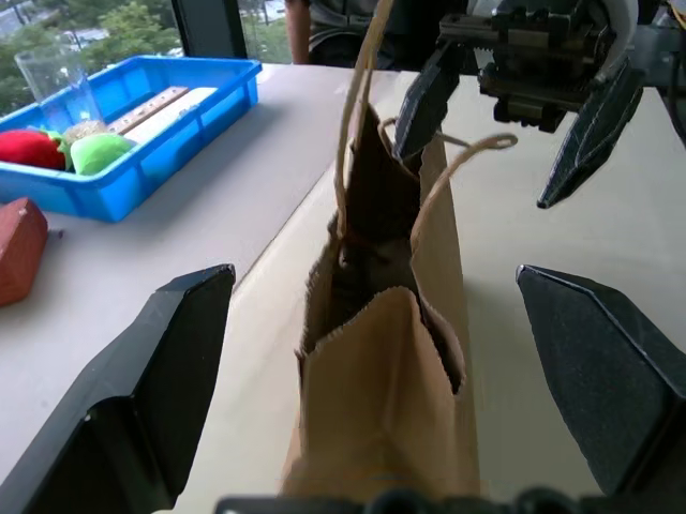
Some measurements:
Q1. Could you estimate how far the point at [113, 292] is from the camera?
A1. 35.5 cm

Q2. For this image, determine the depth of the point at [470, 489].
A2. 13.1 cm

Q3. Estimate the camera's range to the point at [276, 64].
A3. 78.4 cm

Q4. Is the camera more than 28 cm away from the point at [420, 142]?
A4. no

